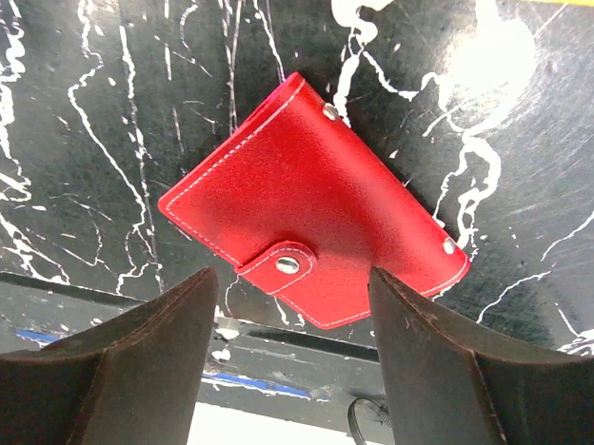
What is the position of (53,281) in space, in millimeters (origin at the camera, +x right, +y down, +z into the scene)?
(-152, 37, 229)

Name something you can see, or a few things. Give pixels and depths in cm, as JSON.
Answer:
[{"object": "card holder", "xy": [314, 200], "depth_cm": 13.7}]

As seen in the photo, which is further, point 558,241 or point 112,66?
point 558,241

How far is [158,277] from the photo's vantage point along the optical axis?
21.0 centimetres

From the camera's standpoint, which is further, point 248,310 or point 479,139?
point 248,310

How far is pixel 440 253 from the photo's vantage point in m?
0.151

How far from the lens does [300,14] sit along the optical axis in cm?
11.3

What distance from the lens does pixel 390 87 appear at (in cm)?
12.3

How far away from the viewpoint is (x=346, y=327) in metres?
0.216

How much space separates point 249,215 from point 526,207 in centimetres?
10.9

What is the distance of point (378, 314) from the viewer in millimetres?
133

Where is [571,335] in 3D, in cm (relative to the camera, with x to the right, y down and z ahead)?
(14.4, 5.9, 19.3)

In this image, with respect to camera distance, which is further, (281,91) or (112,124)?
(112,124)

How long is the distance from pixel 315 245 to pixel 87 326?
210mm

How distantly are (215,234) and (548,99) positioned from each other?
0.416ft

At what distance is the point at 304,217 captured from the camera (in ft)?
0.466

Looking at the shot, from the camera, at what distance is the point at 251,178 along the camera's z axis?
132 mm
